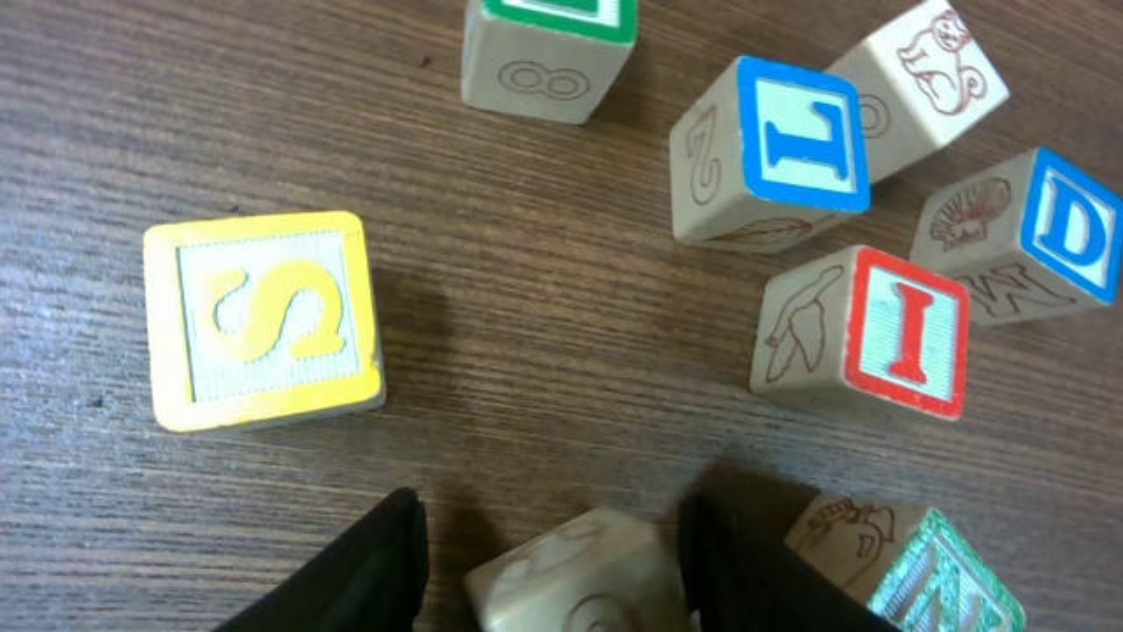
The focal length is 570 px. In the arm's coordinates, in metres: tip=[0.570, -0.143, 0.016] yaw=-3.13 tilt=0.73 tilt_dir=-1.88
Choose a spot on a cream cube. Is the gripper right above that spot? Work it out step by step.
Cream cube: at (922, 72)
Going straight down, the gripper lands at: (528, 506)
Gap right in the image: about 0.081 m
Gap up in the image: about 0.095 m
Image right, in the arm's axes = (cos(yaw), sin(yaw)) = (cos(-3.13), sin(-3.13)) = (-1.000, -0.012)
Image up, in the arm's axes = (-sin(yaw), cos(yaw)) = (0.012, -1.000)
Move = gap right * image right + gap up * image up = 0.081 * (-1.000, -0.012) + 0.095 * (0.012, -1.000) = (-0.080, -0.096) m
Goal = tip + move = (0.570, -0.143) + (-0.080, -0.096) = (0.490, -0.239) m
Length of the move = sqrt((-0.080)^2 + (-0.096)^2) = 0.125 m
Lined up (within 0.02 m)? 0.125 >= 0.02, so no
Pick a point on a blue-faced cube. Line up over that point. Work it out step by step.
Blue-faced cube: at (1020, 227)
Going straight down, the gripper lands at: (528, 506)
Gap right in the image: about 0.105 m
Gap up in the image: about 0.062 m
Image right, in the arm's axes = (cos(yaw), sin(yaw)) = (cos(-3.13), sin(-3.13)) = (-1.000, -0.012)
Image up, in the arm's axes = (-sin(yaw), cos(yaw)) = (0.012, -1.000)
Move = gap right * image right + gap up * image up = 0.105 * (-1.000, -0.012) + 0.062 * (0.012, -1.000) = (-0.104, -0.063) m
Goal = tip + move = (0.570, -0.143) + (-0.104, -0.063) = (0.466, -0.206) m
Length of the move = sqrt((-0.104)^2 + (-0.063)^2) = 0.122 m
Already lined up (within 0.02 m)? 0.122 >= 0.02, so no
